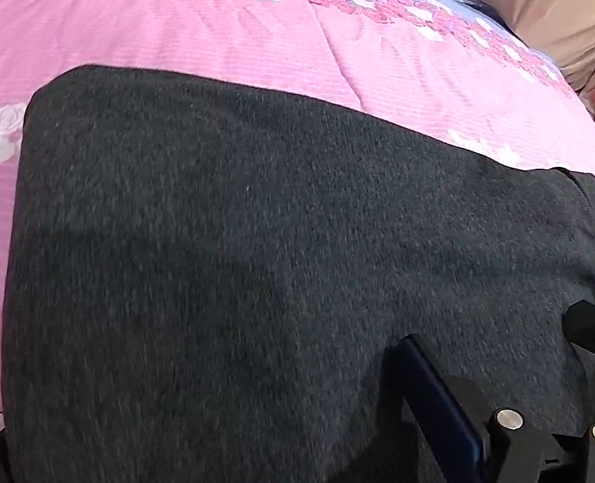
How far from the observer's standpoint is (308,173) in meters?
0.136

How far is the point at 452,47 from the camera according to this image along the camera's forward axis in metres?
0.358

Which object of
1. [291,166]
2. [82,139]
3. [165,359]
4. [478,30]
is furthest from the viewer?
[478,30]

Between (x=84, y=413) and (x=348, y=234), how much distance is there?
0.321 feet

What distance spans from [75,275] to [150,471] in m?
0.054

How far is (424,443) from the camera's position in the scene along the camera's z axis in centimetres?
9.7

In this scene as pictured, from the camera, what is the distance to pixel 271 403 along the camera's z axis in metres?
0.091

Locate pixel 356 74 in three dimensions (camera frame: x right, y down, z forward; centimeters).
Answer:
(4.4, -11.7, 24.3)

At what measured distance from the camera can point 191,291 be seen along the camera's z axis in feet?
0.321

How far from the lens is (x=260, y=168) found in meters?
0.128

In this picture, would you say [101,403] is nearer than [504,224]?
Yes

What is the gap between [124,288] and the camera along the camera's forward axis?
90mm

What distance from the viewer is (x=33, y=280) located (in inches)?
3.17

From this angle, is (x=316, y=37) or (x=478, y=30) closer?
(x=316, y=37)

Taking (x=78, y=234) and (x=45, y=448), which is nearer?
(x=45, y=448)

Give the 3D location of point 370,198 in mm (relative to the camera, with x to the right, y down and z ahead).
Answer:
(28, -16, 140)

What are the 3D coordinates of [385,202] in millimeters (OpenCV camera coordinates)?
(34, -15, 142)

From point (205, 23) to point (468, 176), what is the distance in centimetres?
20.0

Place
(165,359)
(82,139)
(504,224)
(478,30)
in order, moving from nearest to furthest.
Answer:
(165,359), (82,139), (504,224), (478,30)

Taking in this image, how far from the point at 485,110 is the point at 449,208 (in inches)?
7.96

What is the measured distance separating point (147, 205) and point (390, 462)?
103mm

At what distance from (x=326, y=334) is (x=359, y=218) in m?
0.046

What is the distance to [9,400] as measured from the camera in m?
0.063
